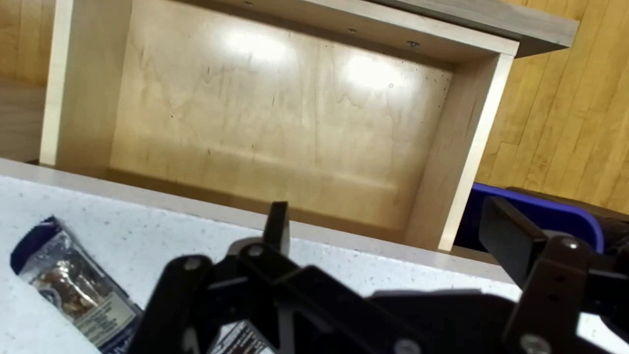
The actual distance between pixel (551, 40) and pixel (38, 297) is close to 43 cm.
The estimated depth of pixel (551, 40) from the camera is 28 cm.
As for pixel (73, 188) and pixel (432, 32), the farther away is pixel (432, 32).
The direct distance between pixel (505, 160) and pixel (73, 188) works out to 116 cm.
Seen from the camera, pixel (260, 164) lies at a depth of 40 cm.
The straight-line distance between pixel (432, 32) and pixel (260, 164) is 22 cm.
